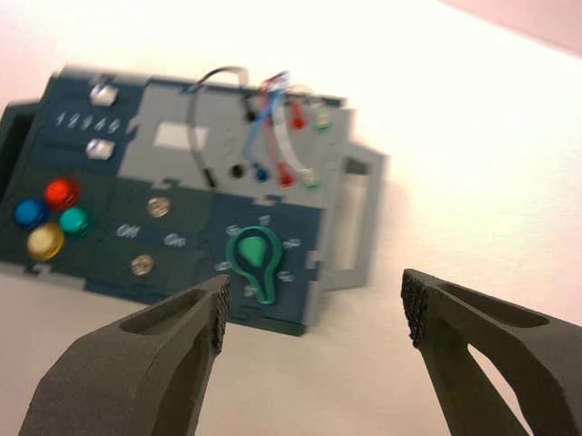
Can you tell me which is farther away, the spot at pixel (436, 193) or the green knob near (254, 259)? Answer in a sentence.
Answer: Comparing the green knob near (254, 259) and the spot at pixel (436, 193), the more distant object is the spot at pixel (436, 193).
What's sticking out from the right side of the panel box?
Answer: a grey handle
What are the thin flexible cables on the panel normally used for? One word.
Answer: Connecting
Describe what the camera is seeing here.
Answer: A slightly blurry view past two dark gripper fingers of a grey and dark blue task board with coloured buttons, plugged-in wires and a green key-shaped piece, lying on a pale surface.
